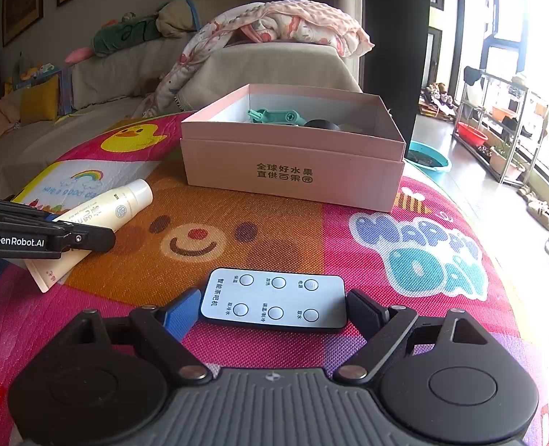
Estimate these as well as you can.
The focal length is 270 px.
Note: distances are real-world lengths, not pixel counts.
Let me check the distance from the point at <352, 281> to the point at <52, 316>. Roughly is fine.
approximately 8 inches
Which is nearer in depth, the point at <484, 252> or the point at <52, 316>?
the point at <52, 316>
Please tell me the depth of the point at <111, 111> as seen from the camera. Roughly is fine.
approximately 32 inches
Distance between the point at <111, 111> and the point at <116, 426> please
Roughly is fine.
approximately 43 inches
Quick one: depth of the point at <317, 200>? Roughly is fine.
approximately 9 inches
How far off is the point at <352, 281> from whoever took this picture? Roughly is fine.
approximately 7 inches
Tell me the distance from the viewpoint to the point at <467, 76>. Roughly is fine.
approximately 67 inches
